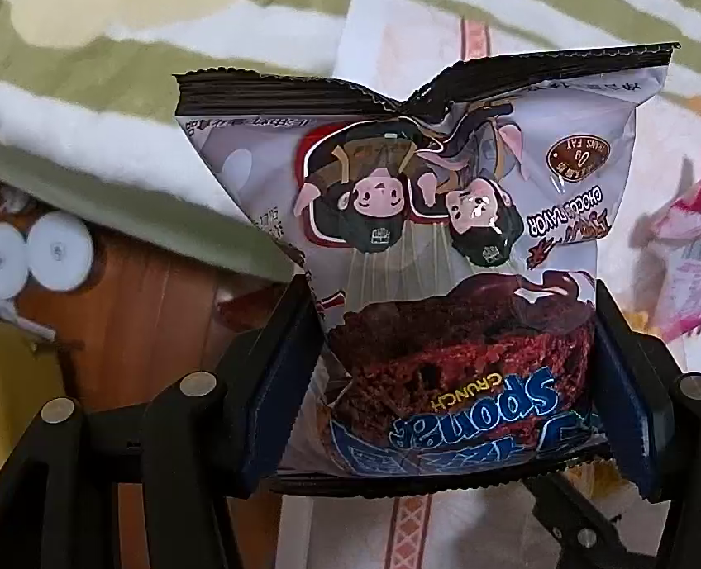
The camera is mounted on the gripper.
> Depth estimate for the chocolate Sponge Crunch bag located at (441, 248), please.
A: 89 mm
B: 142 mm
A
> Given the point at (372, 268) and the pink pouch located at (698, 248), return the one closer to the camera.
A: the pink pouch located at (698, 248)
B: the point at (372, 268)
B
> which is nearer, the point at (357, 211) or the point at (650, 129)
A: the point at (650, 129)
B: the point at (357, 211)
B
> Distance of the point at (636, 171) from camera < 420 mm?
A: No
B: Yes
B
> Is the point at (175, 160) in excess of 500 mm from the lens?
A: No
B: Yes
A
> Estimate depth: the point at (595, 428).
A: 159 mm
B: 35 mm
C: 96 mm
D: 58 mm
C
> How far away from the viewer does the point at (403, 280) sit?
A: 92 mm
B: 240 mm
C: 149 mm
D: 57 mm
A
